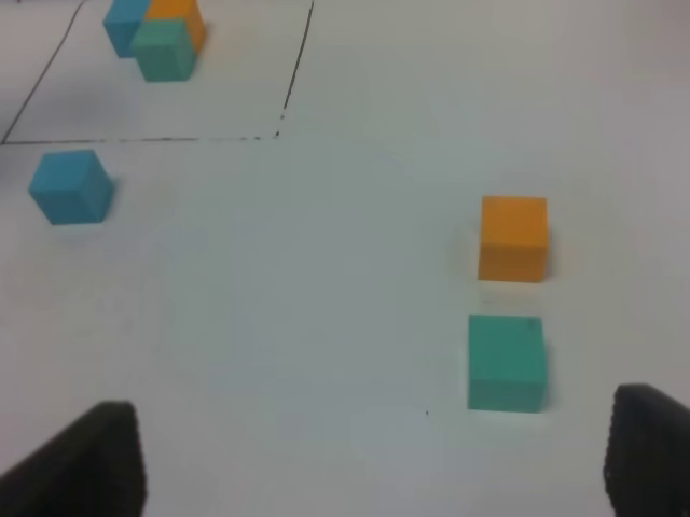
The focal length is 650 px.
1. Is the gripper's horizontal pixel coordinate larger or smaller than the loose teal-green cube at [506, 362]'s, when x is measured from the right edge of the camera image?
Larger.
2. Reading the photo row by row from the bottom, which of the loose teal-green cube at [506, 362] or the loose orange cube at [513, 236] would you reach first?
The loose teal-green cube.
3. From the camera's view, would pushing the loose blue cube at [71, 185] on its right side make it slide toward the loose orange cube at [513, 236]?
No.
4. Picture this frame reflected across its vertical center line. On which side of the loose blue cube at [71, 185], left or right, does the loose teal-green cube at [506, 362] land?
Left.
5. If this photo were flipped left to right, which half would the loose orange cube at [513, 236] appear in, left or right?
Left.
